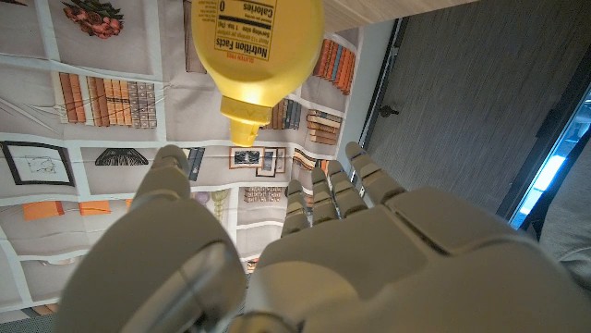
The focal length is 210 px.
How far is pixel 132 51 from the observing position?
48.2cm

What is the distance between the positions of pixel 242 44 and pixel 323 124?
0.624 metres

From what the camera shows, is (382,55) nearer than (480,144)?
No

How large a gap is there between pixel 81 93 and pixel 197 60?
0.861 feet

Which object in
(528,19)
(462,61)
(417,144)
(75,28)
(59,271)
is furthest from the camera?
(417,144)

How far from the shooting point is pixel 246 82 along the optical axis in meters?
0.133

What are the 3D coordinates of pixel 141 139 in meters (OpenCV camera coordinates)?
(-0.397, -0.079, 0.547)

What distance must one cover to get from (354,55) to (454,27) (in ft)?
3.425

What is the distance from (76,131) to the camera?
1.585ft

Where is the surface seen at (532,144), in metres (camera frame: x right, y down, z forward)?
(1.153, -0.117, 0.983)

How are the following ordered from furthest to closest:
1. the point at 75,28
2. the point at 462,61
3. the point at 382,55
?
the point at 382,55, the point at 462,61, the point at 75,28

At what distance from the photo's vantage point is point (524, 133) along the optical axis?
3.294 feet

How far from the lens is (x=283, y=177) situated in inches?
30.65

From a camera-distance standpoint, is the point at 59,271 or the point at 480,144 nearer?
the point at 59,271

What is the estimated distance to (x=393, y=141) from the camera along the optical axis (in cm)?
159.5

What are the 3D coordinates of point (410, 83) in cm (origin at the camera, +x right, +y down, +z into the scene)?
(86.5, -58.4, 148.9)

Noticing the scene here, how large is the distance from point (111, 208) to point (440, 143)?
165.6 cm

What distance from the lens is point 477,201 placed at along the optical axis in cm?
115.2

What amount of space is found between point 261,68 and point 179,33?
1.717ft

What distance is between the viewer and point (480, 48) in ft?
3.744

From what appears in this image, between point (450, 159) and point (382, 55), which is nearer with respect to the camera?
point (450, 159)

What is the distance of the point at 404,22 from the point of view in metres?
1.525

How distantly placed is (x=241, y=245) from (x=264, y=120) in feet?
2.420
